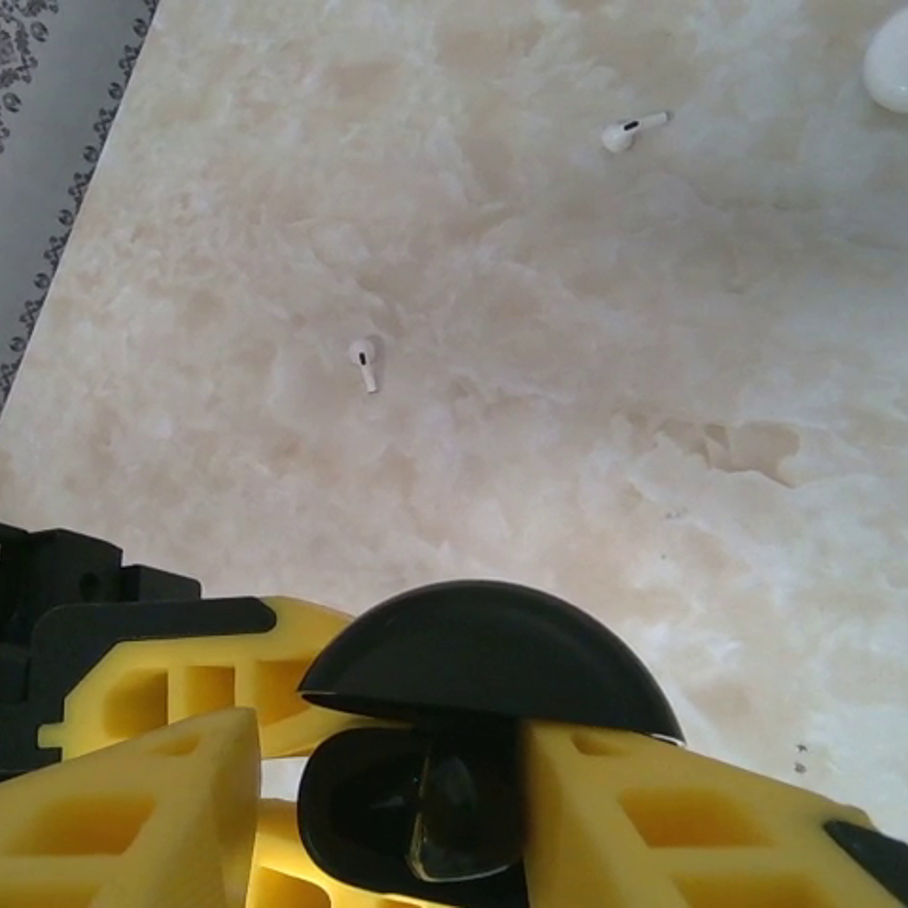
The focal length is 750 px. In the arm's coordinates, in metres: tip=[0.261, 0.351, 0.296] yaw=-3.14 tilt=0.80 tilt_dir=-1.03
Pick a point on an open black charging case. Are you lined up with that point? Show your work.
Open black charging case: pixel (487, 653)
Where the gripper would land if lowered vertically: (387, 743)
Offset right in the picture: about 0.014 m
Offset up in the picture: about 0.011 m
Picture right, in the arm's axes = (cos(yaw), sin(yaw)) = (cos(-3.14), sin(-3.14)) = (-1.000, -0.002)
Picture up, in the arm's axes = (-sin(yaw), cos(yaw)) = (0.002, -1.000)
Move = offset right * picture right + offset up * picture up = 0.014 * (-1.000, -0.002) + 0.011 * (0.002, -1.000) = (-0.014, -0.011) m
New position = tip + move = (0.261, 0.351) + (-0.014, -0.011) = (0.247, 0.340) m
Length of the move = sqrt((-0.014)^2 + (-0.011)^2) = 0.018 m
Lined up (within 0.02 m)? 0.018 < 0.02, so yes
